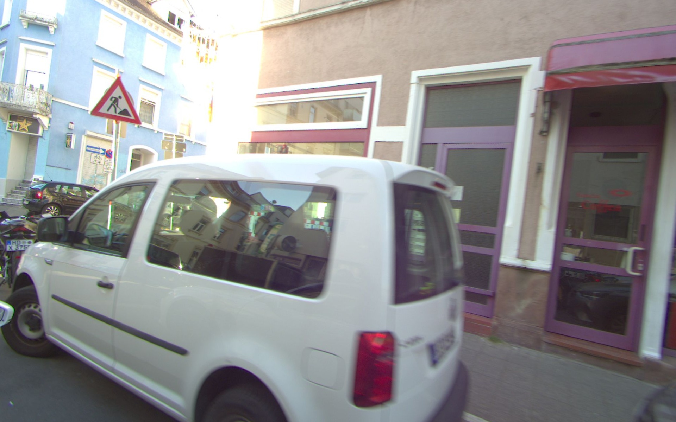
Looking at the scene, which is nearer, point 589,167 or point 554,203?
point 554,203

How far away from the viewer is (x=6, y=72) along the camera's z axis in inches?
641

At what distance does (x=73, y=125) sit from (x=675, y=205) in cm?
2202

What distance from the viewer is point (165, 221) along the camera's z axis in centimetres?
221

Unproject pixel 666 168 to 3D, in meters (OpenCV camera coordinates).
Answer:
(3.77, -0.57, 4.00)

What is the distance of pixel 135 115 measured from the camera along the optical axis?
6386mm

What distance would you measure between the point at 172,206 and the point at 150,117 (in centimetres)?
2230

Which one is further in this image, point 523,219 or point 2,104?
point 2,104

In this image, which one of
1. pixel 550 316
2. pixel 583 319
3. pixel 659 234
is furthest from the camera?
pixel 583 319

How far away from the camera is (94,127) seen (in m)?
18.0

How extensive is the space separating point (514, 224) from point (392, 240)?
3.87m

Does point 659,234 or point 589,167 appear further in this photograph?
point 589,167

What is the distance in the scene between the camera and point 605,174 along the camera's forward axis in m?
7.95

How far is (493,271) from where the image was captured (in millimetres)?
4977

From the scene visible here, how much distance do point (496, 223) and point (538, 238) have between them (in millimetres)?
595

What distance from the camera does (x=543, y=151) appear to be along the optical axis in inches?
182

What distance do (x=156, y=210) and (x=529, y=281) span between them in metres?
4.46

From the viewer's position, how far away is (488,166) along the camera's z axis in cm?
513

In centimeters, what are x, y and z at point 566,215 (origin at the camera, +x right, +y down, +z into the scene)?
(306, -6, 469)

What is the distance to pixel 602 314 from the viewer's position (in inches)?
243

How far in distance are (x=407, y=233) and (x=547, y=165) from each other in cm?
392

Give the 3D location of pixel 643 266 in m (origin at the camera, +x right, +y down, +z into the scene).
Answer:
(3.74, 0.55, 4.28)

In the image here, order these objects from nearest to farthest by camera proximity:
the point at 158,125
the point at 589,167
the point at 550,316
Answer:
the point at 550,316, the point at 589,167, the point at 158,125
